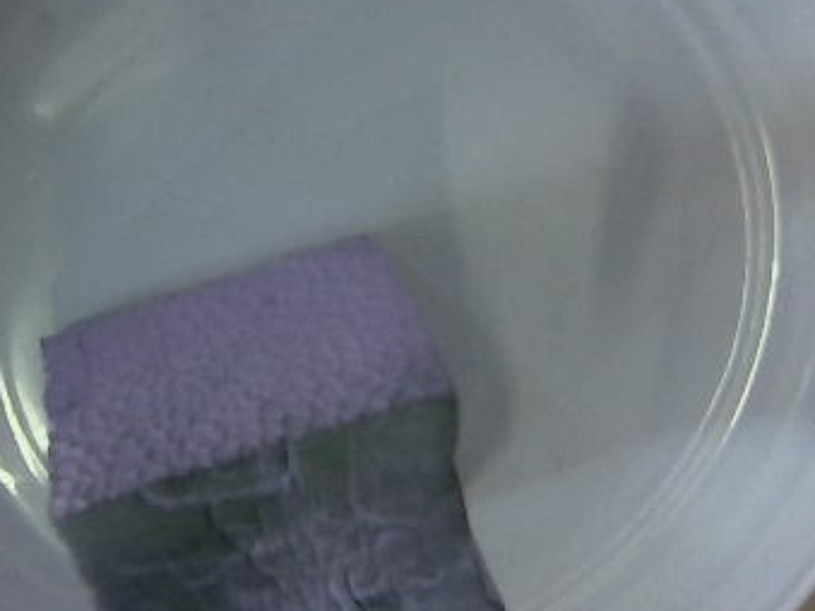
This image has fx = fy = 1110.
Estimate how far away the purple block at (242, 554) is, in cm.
14.6
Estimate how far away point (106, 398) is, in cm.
16.3
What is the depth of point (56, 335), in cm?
19.4
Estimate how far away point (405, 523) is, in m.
0.15
